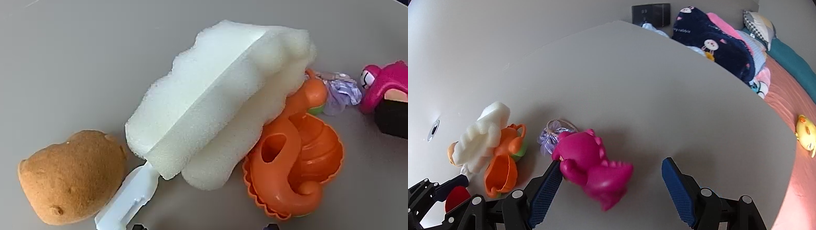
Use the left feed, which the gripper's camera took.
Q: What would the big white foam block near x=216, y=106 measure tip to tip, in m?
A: 0.080 m.
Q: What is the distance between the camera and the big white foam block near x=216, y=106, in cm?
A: 10.9 cm.
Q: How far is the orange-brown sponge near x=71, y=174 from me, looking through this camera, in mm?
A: 111 mm.
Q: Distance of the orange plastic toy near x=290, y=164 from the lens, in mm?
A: 128 mm.
